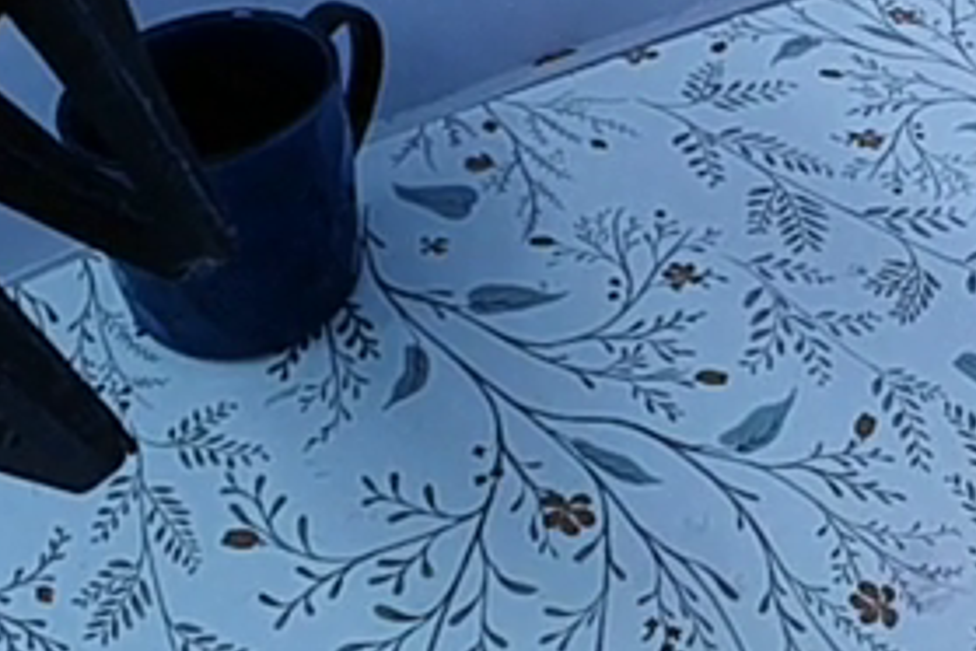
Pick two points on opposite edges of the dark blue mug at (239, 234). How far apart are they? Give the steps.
Real span ≈ 11.4 cm
Endpoints: (224, 357), (268, 13)
Apparent span = √((268 − 224)² + (357 − 13)²) = 347 px
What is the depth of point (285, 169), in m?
0.334
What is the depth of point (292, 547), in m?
0.338
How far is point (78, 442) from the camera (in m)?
0.164
